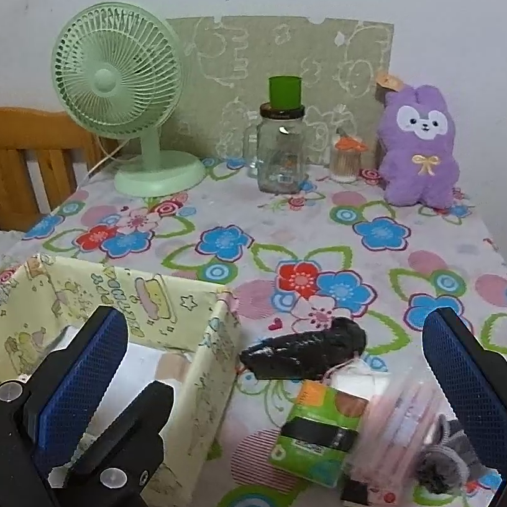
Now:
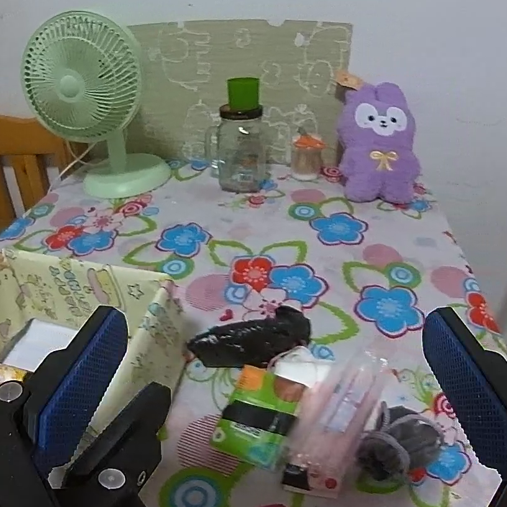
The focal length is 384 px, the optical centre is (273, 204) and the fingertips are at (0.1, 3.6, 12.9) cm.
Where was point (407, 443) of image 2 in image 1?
[466, 456]
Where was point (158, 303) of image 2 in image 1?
[218, 318]
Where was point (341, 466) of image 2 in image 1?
[400, 480]
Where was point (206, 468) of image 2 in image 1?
[263, 486]
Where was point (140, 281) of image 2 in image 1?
[193, 291]
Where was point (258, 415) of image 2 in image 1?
[319, 431]
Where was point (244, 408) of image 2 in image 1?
[305, 424]
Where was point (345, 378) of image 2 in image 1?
[406, 392]
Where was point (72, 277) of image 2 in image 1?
[116, 286]
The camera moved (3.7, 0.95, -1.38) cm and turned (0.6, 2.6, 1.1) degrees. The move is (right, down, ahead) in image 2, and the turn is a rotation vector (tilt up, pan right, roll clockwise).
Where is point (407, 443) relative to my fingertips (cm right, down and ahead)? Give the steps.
Match in image 1: (466, 456)
Lens distortion: too large to triangulate
Estimated depth: about 22.6 cm
Right of the camera: about 9.6 cm
Down from the camera: about 17.3 cm
Offset = (right, down, depth) - fingertips = (9.6, 17.3, 22.6) - (0.1, 3.6, 12.9) = (9.5, 13.7, 9.7) cm
Between the fingers? no
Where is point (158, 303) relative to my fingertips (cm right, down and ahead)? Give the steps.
Match in image 1: (218, 318)
Lens distortion: too large to triangulate
Estimated depth: about 26.9 cm
Right of the camera: about -8.6 cm
Down from the camera: about 7.4 cm
Offset = (right, down, depth) - fingertips = (-8.6, 7.4, 26.9) - (0.1, 3.6, 12.9) = (-8.7, 3.8, 14.0) cm
Between the fingers? no
